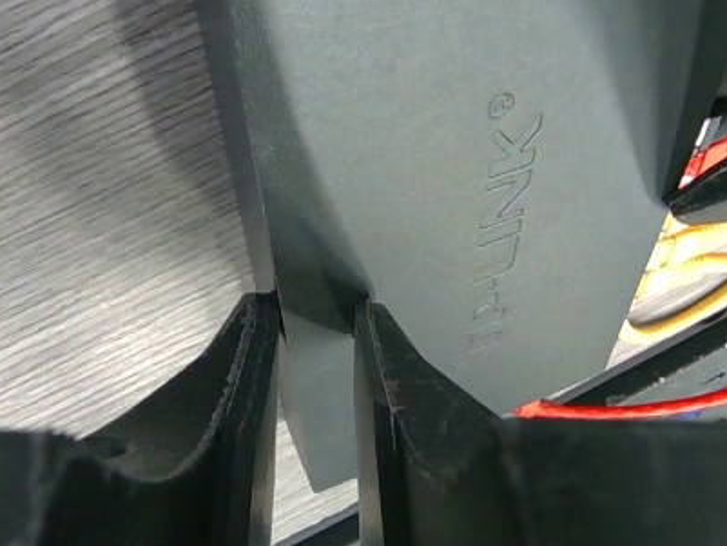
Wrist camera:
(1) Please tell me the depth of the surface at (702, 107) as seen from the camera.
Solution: roughly 15cm
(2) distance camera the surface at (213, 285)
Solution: roughly 16cm
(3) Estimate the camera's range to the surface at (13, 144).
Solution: roughly 12cm
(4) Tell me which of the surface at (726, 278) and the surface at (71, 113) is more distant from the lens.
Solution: the surface at (726, 278)
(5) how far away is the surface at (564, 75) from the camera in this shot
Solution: roughly 12cm
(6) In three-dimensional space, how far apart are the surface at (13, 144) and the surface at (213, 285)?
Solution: roughly 6cm
